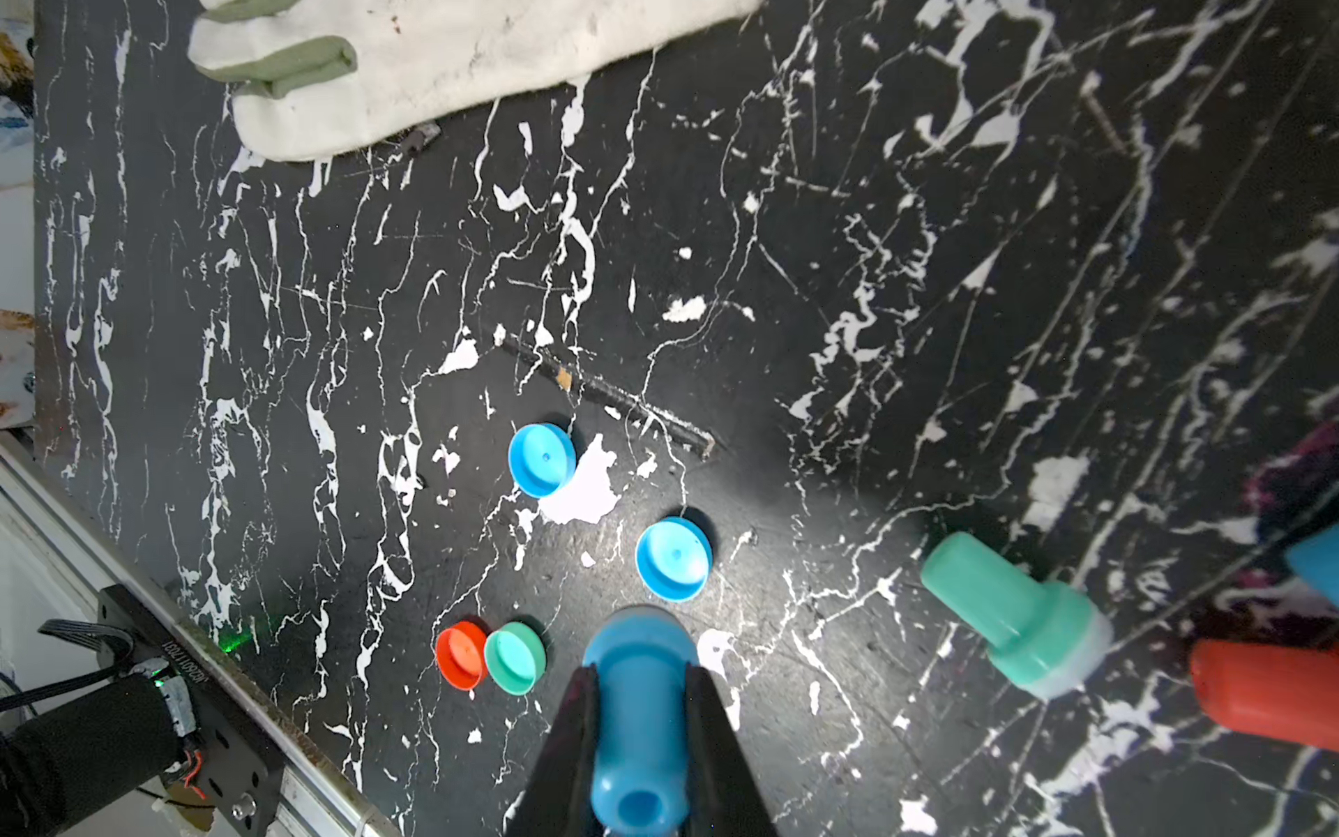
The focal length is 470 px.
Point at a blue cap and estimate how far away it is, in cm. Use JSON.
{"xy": [674, 559], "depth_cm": 16.5}
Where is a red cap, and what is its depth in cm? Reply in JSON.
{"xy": [461, 655], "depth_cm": 21.3}
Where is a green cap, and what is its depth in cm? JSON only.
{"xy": [515, 657], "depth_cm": 20.0}
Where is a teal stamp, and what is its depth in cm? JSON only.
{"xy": [1022, 615], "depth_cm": 11.1}
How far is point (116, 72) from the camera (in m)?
0.266
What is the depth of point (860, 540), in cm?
14.4
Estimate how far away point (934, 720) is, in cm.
14.1
